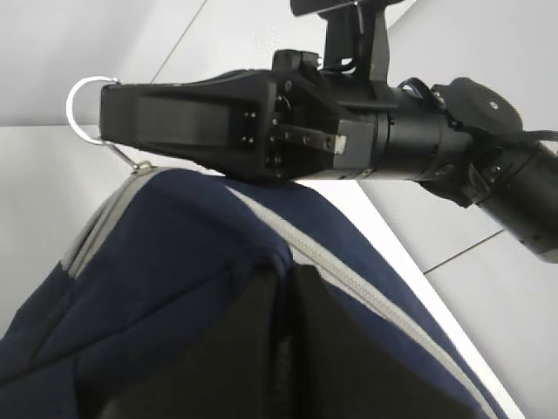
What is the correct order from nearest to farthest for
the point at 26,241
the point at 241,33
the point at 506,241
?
the point at 26,241
the point at 241,33
the point at 506,241

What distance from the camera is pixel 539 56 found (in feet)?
1.903

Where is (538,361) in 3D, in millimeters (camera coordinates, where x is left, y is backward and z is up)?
(-367, -611, -235)

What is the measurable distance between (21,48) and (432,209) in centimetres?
56.8

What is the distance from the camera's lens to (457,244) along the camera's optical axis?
654 millimetres

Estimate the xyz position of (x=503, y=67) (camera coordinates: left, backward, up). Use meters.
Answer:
(-0.315, -0.608, 0.179)

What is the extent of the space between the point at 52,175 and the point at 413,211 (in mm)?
519

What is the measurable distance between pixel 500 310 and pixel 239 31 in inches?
20.86

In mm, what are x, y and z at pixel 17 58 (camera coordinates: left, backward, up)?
(191, -315, 100)

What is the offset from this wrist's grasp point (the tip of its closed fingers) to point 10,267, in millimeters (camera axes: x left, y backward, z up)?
(185, -175, -18)

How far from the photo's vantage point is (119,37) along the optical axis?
1.160 feet

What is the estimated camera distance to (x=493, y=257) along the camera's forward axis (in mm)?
626

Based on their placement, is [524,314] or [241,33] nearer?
[241,33]

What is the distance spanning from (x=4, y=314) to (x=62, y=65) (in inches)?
7.56

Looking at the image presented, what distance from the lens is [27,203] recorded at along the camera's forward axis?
0.332 meters

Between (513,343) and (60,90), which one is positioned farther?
(513,343)

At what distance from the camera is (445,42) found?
650 mm

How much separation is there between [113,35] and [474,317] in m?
0.613

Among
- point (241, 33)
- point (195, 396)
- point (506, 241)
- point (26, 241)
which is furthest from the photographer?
point (506, 241)

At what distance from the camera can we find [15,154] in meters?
0.352

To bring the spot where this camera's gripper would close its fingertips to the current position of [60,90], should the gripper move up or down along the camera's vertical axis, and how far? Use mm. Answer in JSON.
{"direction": "up", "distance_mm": 120}

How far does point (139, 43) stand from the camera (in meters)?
0.371

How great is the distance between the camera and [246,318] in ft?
0.283

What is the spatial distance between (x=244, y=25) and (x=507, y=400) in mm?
621

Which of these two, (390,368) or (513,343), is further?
(513,343)

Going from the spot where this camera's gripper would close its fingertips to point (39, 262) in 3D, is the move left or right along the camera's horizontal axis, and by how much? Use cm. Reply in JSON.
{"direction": "left", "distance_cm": 17.3}

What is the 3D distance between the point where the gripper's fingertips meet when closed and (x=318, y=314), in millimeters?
33
